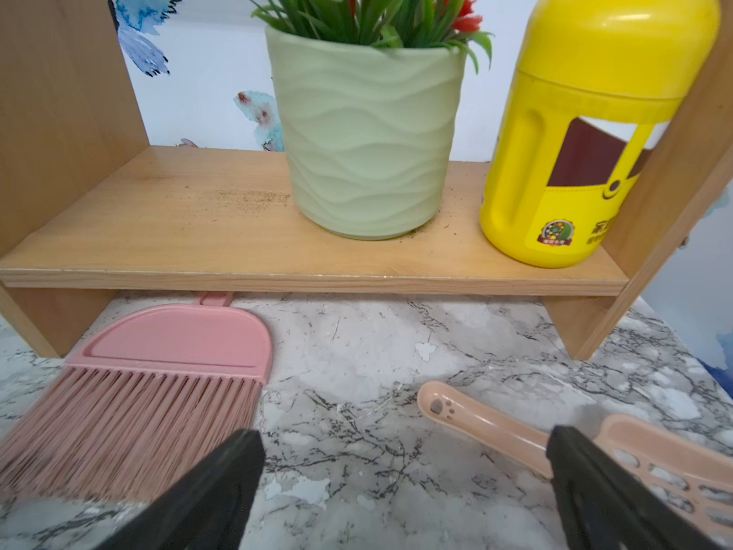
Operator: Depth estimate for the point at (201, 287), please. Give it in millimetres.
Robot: 177 millimetres.
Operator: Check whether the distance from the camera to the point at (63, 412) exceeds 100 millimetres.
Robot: Yes.
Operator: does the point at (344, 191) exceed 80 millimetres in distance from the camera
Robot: Yes.
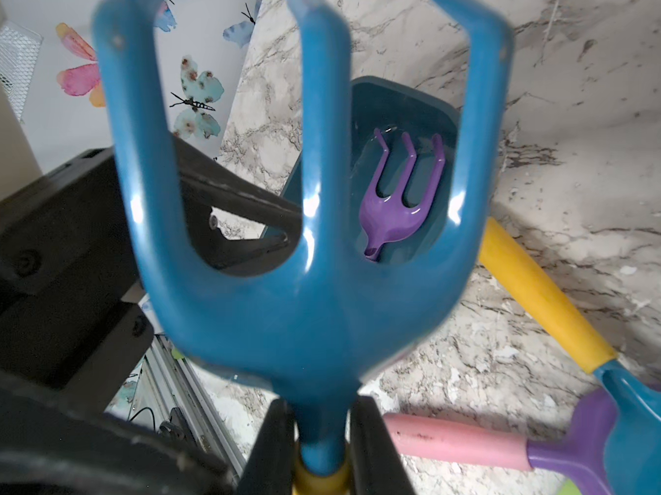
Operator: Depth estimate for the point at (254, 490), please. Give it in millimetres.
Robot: 63 millimetres.
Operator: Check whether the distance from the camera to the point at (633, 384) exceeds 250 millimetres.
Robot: No.
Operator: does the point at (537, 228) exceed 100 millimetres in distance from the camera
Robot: Yes.
